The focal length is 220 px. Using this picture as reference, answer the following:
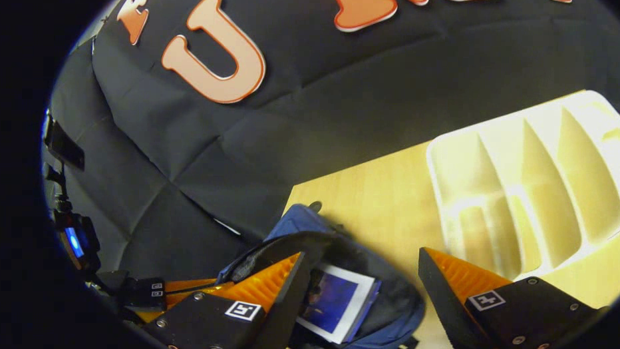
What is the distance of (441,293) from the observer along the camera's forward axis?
0.266 feet

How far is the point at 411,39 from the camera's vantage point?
28.3 cm

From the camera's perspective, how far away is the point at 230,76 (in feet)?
1.393

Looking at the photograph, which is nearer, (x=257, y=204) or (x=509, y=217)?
(x=509, y=217)

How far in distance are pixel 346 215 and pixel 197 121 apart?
0.523 metres

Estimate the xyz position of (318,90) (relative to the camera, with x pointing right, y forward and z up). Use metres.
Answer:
(0.013, 0.427, 0.204)

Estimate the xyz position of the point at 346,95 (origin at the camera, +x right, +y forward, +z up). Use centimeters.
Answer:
(7.3, 42.8, 19.4)

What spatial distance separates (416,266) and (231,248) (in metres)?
0.745

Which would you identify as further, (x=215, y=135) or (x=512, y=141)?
(x=215, y=135)

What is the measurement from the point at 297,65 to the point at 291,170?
333 millimetres

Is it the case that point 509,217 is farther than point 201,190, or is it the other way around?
point 201,190

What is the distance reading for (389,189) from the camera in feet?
1.596

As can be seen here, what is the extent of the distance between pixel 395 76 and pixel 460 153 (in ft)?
0.742

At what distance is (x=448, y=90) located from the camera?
14.11 inches

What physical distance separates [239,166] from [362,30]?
0.479 meters

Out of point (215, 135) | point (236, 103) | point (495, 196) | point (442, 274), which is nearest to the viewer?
point (442, 274)

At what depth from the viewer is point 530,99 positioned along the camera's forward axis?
0.292 meters

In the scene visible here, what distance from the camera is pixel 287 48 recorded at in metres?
0.349

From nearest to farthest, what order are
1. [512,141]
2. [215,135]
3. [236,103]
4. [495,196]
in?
[512,141] < [495,196] < [236,103] < [215,135]

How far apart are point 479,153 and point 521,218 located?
0.517 ft

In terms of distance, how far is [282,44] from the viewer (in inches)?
13.49

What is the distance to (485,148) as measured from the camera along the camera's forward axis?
23.2 cm

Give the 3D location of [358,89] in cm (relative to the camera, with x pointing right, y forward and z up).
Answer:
(9.6, 40.8, 20.3)
